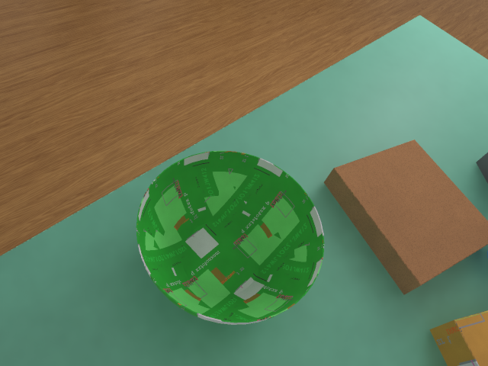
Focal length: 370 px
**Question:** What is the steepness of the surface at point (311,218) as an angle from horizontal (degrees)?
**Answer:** 79°

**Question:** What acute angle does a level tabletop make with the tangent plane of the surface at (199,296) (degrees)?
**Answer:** 44°

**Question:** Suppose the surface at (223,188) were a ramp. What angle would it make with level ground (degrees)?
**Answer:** 53°

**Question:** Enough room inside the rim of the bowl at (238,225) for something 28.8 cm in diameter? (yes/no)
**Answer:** no

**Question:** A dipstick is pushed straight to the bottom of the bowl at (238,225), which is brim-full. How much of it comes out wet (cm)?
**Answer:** 7.7 cm

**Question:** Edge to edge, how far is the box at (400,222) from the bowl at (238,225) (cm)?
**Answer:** 10.2 cm

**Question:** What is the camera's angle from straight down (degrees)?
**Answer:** 37°

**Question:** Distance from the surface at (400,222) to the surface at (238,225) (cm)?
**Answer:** 20.7 cm

